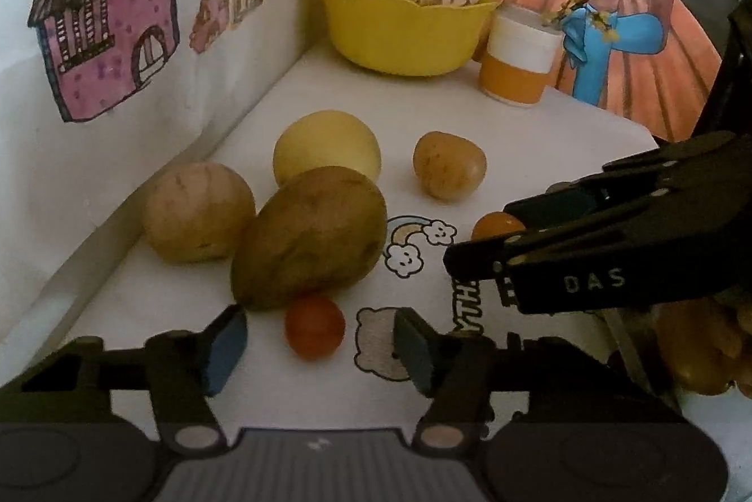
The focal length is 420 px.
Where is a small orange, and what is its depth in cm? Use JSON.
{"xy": [314, 322], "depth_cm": 15.4}
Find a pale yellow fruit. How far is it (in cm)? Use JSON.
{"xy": [323, 137], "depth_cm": 20.6}
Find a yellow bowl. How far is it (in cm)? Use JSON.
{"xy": [392, 35], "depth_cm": 36.5}
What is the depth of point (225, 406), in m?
0.138
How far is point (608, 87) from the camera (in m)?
0.676
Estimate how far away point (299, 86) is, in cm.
37.8
